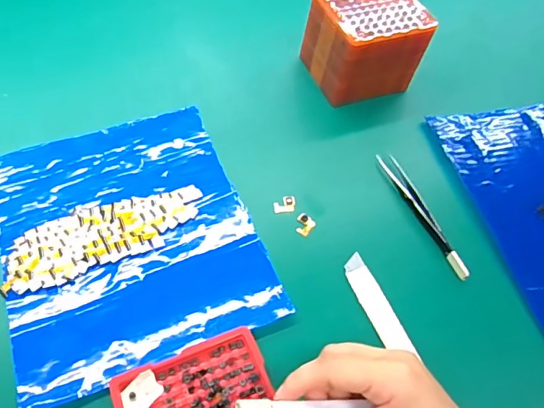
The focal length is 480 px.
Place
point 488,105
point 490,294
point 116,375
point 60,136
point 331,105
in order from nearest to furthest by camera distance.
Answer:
point 116,375, point 490,294, point 60,136, point 331,105, point 488,105

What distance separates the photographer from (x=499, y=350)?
1.211 feet

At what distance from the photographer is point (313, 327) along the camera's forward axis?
350mm

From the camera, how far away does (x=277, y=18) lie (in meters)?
0.55

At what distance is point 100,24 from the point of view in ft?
1.70

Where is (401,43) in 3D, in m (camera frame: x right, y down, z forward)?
(0.113, -0.142, 0.433)

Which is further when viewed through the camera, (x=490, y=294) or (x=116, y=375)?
(x=490, y=294)

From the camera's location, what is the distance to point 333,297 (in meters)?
0.36

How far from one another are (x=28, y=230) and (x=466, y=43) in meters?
0.53

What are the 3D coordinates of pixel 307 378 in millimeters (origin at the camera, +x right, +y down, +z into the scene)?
(20, 100, 280)

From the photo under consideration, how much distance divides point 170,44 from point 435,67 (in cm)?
31.8

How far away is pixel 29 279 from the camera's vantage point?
0.35 m

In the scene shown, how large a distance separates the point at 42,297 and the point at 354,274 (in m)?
0.24

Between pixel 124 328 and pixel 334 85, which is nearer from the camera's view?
pixel 124 328

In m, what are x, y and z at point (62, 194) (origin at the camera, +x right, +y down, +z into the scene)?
(-0.179, -0.008, 0.395)

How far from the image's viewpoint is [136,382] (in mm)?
313

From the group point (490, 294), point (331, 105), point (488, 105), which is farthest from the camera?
point (488, 105)

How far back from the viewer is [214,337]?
1.108 feet

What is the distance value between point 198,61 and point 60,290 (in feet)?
0.89

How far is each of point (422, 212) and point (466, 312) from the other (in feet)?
0.28

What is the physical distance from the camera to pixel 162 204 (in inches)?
15.52

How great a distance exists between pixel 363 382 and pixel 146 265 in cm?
18.2

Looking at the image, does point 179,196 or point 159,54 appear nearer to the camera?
point 179,196
